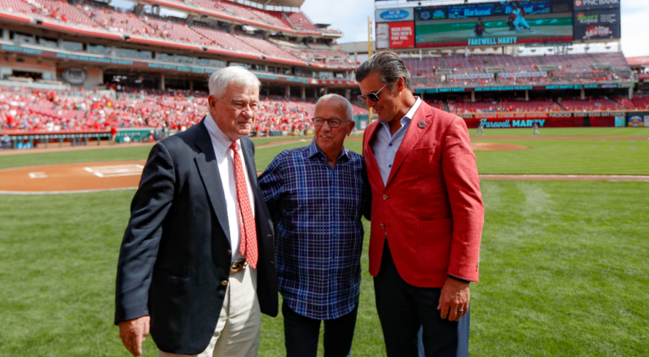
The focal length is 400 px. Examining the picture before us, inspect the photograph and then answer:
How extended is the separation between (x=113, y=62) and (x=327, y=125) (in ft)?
138

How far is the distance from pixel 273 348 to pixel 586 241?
5.24 metres

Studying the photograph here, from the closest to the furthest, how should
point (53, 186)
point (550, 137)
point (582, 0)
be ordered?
1. point (53, 186)
2. point (550, 137)
3. point (582, 0)

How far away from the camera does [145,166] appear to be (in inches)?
86.0

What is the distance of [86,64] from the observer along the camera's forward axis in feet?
127

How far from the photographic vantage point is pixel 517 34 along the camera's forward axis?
5562 cm

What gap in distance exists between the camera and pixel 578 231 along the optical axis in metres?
6.71

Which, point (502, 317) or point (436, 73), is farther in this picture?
point (436, 73)

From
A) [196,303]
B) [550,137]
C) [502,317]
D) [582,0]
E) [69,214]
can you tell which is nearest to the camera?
[196,303]

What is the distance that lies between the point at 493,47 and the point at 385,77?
207 ft

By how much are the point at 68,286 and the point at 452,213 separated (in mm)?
4802

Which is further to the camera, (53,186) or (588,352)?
(53,186)

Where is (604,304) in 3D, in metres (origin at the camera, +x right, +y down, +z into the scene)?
(2.95, 1.33, 4.21)

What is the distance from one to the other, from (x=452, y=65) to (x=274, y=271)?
62.7 meters

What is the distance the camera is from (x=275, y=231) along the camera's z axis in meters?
2.98

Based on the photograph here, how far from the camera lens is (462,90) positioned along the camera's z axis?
179ft

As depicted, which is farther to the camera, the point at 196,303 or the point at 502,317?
the point at 502,317

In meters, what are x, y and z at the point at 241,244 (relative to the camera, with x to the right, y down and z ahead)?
(-0.51, 0.41, 2.44)

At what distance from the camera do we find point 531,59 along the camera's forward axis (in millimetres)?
58969

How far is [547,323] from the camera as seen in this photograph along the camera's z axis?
3.91 metres

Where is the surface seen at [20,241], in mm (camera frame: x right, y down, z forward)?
(-5129, 1068, 6730)

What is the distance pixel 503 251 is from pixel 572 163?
1109 cm

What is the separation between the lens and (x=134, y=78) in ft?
147
